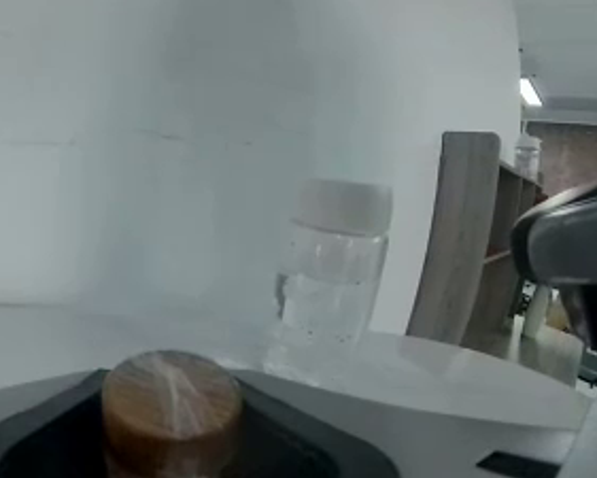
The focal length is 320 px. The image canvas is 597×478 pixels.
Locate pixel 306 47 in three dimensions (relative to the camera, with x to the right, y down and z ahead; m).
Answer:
(0.029, -0.272, 0.437)

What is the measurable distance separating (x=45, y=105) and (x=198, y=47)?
18.8 centimetres

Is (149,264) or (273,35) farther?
(273,35)

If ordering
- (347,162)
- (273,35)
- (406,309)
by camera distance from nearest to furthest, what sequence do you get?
1. (273,35)
2. (347,162)
3. (406,309)

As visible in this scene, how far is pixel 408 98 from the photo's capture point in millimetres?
657

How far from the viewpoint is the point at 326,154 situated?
504 mm

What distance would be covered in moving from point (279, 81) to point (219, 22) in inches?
4.46

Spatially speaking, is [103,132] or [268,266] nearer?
[103,132]

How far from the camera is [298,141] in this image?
458mm

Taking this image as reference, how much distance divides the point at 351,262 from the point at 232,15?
0.331m

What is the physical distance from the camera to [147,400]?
72 millimetres

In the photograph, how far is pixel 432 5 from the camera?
69.9 cm

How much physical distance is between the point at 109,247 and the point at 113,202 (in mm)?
50

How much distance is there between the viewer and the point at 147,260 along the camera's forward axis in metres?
0.334

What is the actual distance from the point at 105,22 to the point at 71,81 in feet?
0.248

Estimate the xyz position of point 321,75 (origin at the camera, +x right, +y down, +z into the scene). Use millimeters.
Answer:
(47, -241, 468)

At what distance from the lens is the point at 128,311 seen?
0.330 metres

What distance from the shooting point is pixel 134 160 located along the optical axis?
0.298 metres

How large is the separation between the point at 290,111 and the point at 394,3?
0.386m

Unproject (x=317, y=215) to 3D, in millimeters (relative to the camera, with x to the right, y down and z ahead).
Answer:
(12, -14, 206)

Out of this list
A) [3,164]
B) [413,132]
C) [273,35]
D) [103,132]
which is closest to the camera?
[3,164]

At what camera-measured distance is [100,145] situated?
26.9 centimetres
